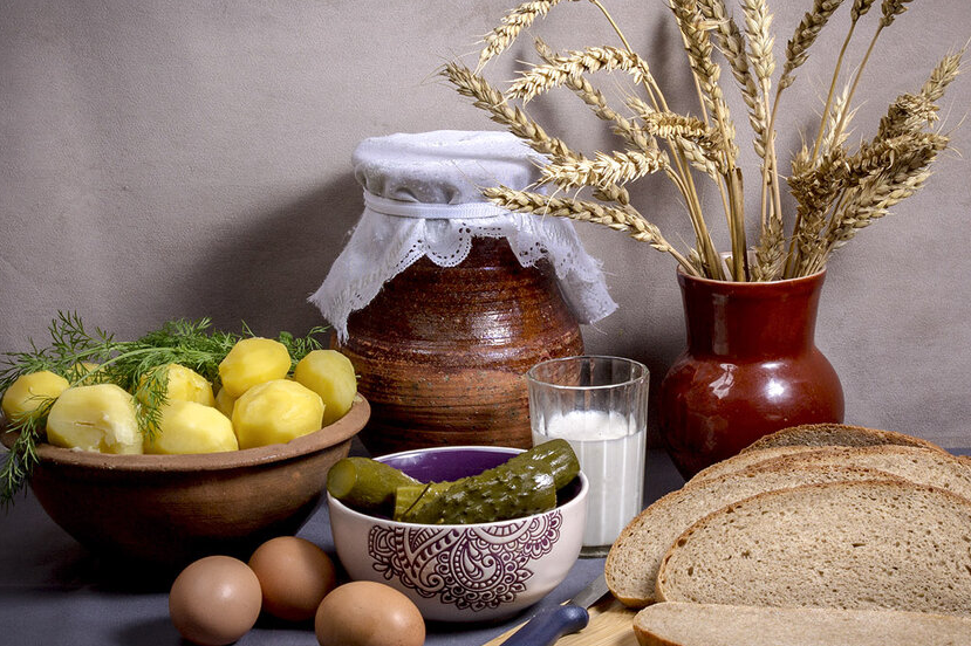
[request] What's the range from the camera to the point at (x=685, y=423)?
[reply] around 1.088 metres
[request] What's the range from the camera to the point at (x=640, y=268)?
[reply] around 1.228 metres
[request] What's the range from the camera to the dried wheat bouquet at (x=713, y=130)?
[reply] around 1.040 metres
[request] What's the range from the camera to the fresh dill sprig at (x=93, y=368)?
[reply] around 1.020 metres
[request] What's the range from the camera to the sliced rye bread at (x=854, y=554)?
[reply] around 0.929 metres
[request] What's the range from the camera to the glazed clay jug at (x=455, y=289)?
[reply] around 1.068 metres
